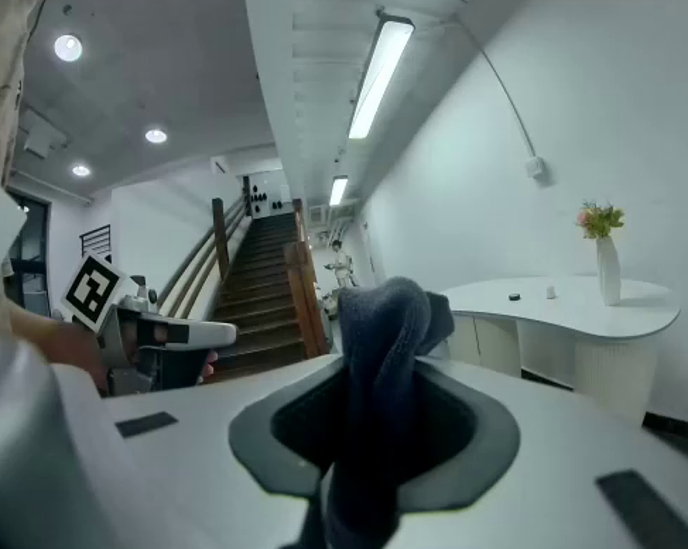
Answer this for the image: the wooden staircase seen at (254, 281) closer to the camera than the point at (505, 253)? No.
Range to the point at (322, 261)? 4.858 meters.
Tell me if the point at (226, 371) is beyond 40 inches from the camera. Yes.
